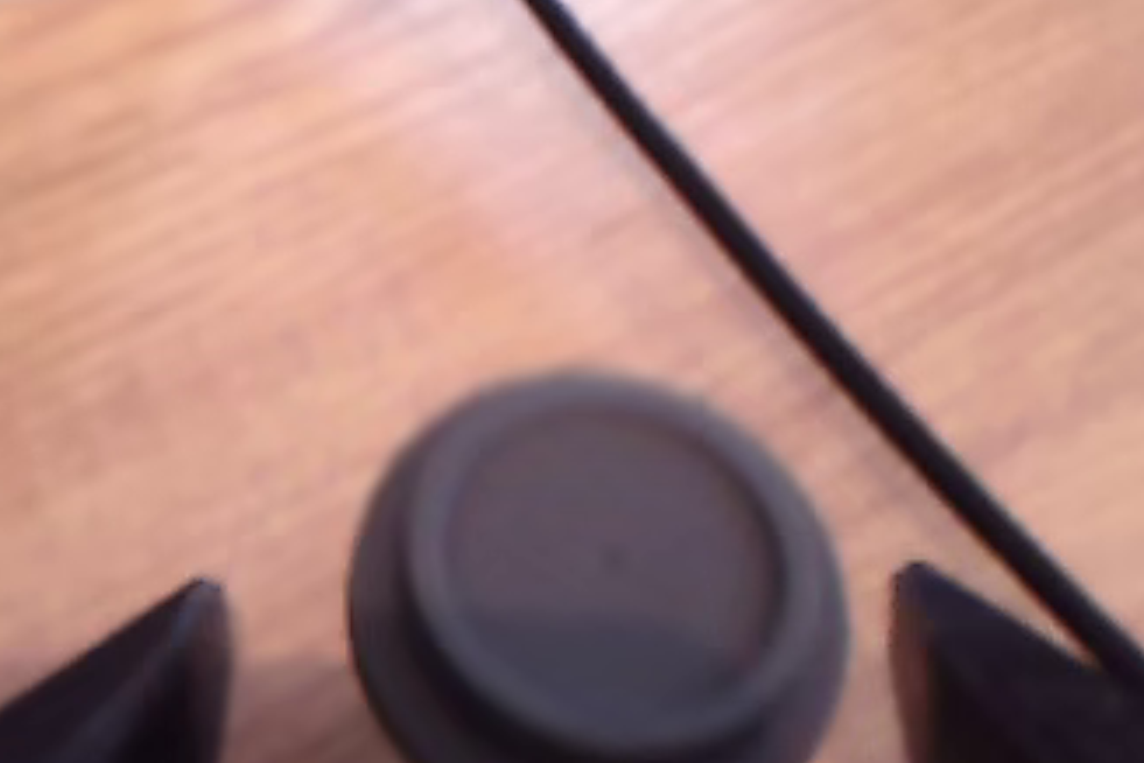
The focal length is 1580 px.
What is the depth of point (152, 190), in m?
0.172
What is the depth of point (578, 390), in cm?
12.0
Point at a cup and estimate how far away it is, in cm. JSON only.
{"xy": [599, 631], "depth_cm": 10.7}
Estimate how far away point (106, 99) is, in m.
0.179
